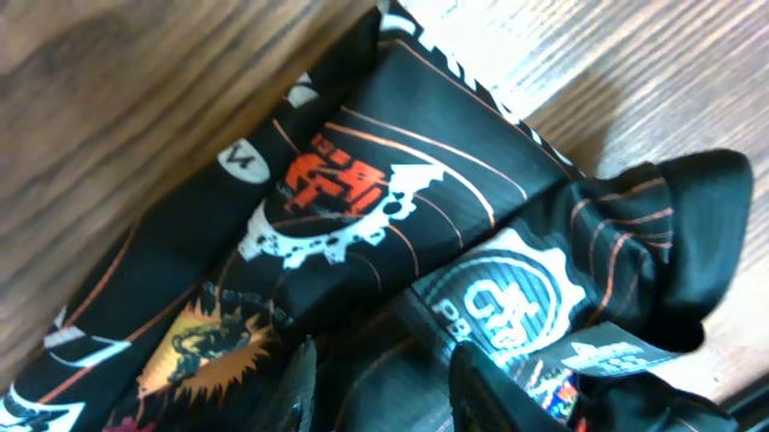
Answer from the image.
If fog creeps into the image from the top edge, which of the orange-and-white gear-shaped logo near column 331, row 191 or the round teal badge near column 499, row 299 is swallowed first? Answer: the orange-and-white gear-shaped logo
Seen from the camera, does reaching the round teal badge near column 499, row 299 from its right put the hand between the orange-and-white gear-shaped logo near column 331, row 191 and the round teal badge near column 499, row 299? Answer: no
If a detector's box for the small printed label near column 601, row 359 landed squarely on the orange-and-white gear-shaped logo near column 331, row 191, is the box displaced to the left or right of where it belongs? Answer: left
